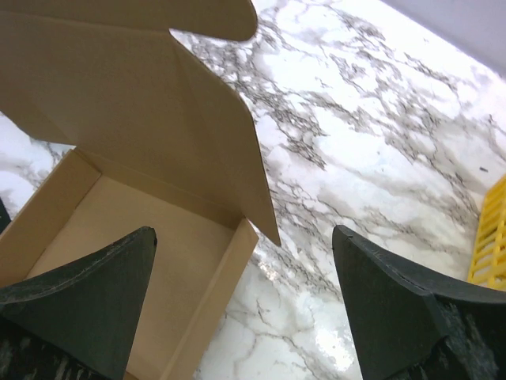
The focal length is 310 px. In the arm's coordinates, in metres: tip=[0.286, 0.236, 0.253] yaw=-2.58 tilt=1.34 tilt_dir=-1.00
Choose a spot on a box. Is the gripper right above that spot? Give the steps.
Box: at (97, 78)
Going straight down, the gripper lands at: (257, 301)
Error right in the picture ≈ -0.100 m
Error up in the picture ≈ 0.114 m
Picture right, in the arm's axes = (cos(yaw), sin(yaw)) = (cos(-2.58), sin(-2.58)) = (-0.846, -0.533)
Picture up, in the arm's axes = (-sin(yaw), cos(yaw)) = (0.533, -0.846)
Move = error right × picture right + error up × picture up = -0.100 × (-0.846, -0.533) + 0.114 × (0.533, -0.846) = (0.145, -0.043) m
Target = tip + move = (0.286, 0.236) + (0.145, -0.043) = (0.431, 0.193) m
Distance to move = √(0.145² + (-0.043)²) = 0.151 m
Lined up (within 0.02 m)? 0.151 ≥ 0.02, so no
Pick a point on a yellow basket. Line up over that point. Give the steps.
Yellow basket: at (487, 269)
Going straight down, the gripper lands at: (257, 301)
Error right in the picture ≈ 0.235 m
Error up in the picture ≈ 0.018 m
Picture right, in the arm's axes = (cos(yaw), sin(yaw)) = (cos(-2.58), sin(-2.58)) = (-0.846, -0.533)
Picture up, in the arm's axes = (-sin(yaw), cos(yaw)) = (0.533, -0.846)
Move = error right × picture right + error up × picture up = 0.235 × (-0.846, -0.533) + 0.018 × (0.533, -0.846) = (-0.189, -0.140) m
Target = tip + move = (0.286, 0.236) + (-0.189, -0.140) = (0.097, 0.096) m
Distance to move = √((-0.189)² + (-0.140)²) = 0.235 m
Lined up to begin with (within 0.02 m)? 0.235 ≥ 0.02, so no
